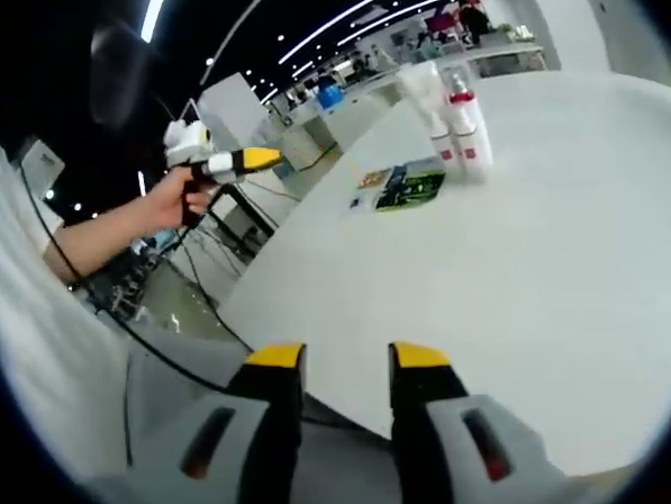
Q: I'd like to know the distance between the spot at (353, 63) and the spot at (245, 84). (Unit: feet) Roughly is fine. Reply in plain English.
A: 8 feet
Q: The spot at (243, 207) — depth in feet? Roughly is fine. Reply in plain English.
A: I'd estimate 3 feet.
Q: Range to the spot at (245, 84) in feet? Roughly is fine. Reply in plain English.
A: It's 13 feet away.
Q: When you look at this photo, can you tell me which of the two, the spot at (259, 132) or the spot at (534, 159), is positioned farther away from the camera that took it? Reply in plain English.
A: The farther one is the spot at (259, 132).
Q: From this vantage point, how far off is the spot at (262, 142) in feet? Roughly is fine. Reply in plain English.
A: Around 13 feet.
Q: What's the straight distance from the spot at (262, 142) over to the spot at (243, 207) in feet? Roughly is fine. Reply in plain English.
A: About 13 feet apart.
